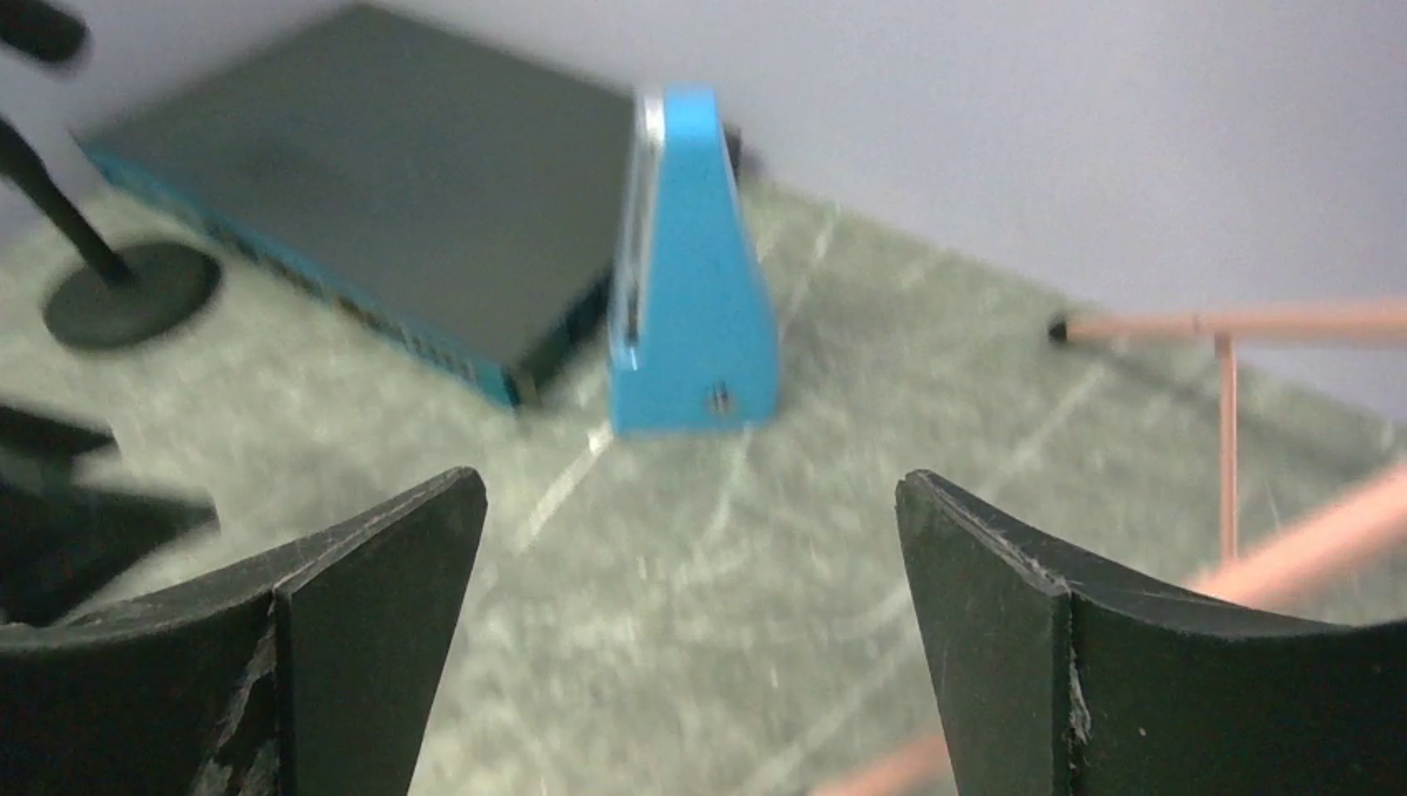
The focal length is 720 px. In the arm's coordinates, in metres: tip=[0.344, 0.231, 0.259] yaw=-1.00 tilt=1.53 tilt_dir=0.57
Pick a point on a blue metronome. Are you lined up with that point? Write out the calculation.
Blue metronome: at (696, 347)
Going straight down, the gripper lands at: (705, 751)
Offset right in the image ~ -0.007 m
Offset up in the image ~ 0.195 m
Image right, in the arm's axes = (cos(yaw), sin(yaw)) = (cos(-1.00), sin(-1.00)) = (0.540, -0.841)
Image up, in the arm's axes = (-sin(yaw), cos(yaw)) = (0.841, 0.540)
Move = offset right * image right + offset up * image up = -0.007 * (0.540, -0.841) + 0.195 * (0.841, 0.540) = (0.160, 0.111) m
Target = tip + move = (0.344, 0.231) + (0.160, 0.111) = (0.504, 0.342) m
Distance to move = sqrt(0.160**2 + 0.111**2) = 0.195 m
Lined up (within 0.02 m)? 0.195 >= 0.02, so no
